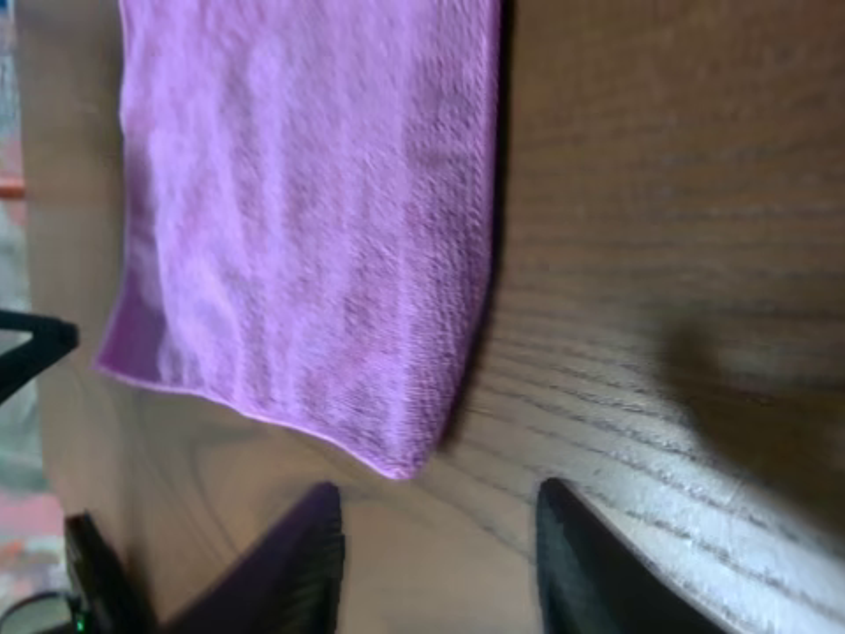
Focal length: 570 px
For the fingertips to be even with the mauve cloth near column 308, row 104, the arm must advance 5 inches.
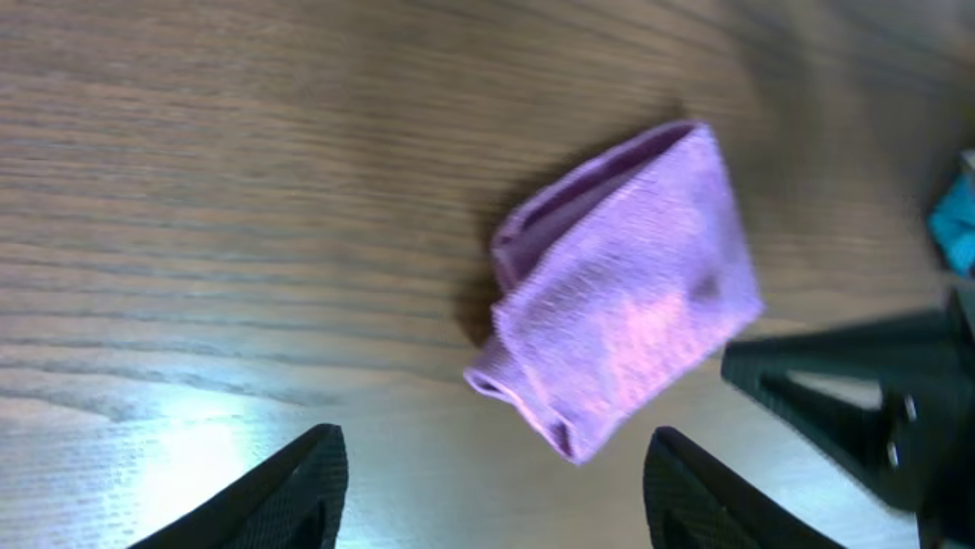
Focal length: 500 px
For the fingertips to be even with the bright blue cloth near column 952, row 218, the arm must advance 11 inches.
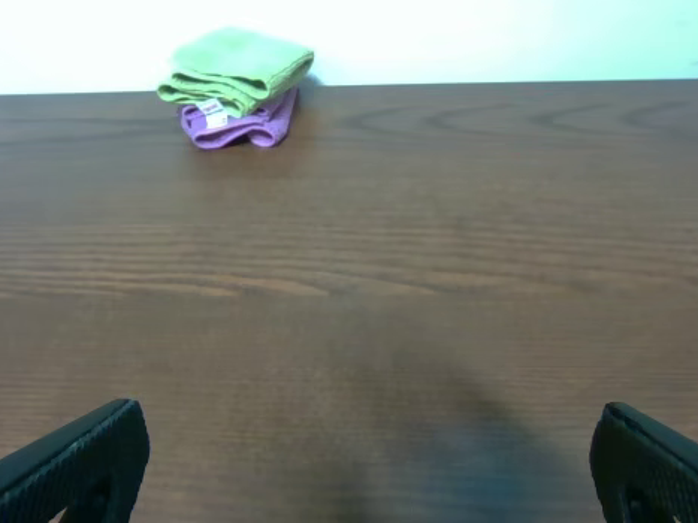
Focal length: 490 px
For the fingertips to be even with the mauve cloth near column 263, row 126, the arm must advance 16 inches.
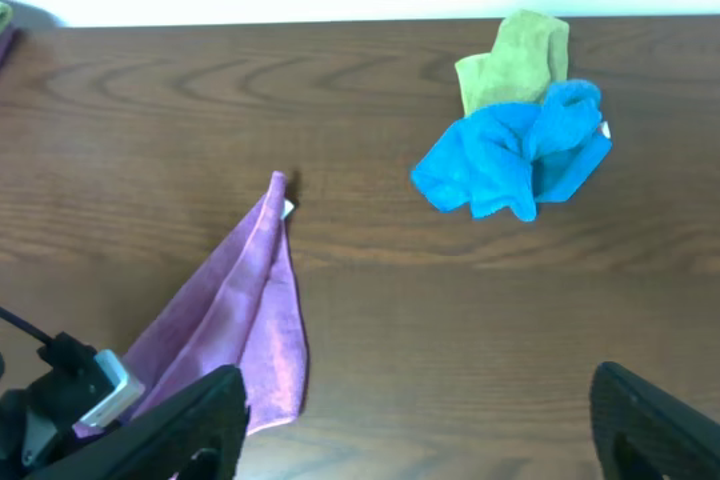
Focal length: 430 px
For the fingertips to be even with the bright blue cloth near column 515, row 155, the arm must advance 14 inches.
